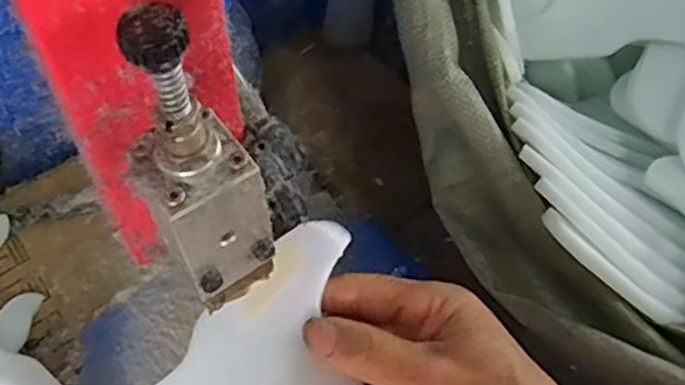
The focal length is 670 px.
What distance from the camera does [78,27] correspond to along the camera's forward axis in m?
0.178

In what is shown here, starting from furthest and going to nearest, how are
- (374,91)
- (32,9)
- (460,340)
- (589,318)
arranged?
(374,91) → (589,318) → (460,340) → (32,9)

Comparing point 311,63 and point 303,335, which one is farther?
point 311,63

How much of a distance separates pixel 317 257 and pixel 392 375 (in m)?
0.065

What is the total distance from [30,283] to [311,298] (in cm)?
32.4

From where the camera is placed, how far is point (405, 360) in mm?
299

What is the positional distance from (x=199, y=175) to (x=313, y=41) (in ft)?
1.619

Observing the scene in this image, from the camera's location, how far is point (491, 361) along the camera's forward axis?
295 millimetres

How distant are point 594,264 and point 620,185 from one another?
0.082 m

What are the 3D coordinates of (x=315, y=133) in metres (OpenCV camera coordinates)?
(-0.027, -0.056, 0.624)

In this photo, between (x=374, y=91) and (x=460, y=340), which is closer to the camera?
(x=460, y=340)

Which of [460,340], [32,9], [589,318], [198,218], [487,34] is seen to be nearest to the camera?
[32,9]

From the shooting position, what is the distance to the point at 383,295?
326 millimetres

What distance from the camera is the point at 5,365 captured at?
0.452m

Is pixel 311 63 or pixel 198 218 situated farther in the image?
pixel 311 63

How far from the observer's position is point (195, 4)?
0.199 metres

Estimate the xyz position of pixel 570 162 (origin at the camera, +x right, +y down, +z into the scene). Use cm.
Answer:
(13.4, -1.9, 40.6)

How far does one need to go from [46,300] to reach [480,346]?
1.251 ft

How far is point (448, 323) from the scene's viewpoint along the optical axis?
31.1 cm

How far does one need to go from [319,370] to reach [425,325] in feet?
0.175

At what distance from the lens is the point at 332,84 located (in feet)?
2.170

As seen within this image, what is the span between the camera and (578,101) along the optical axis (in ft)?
1.965

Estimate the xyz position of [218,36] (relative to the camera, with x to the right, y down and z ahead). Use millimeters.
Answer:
(-41, -52, 214)
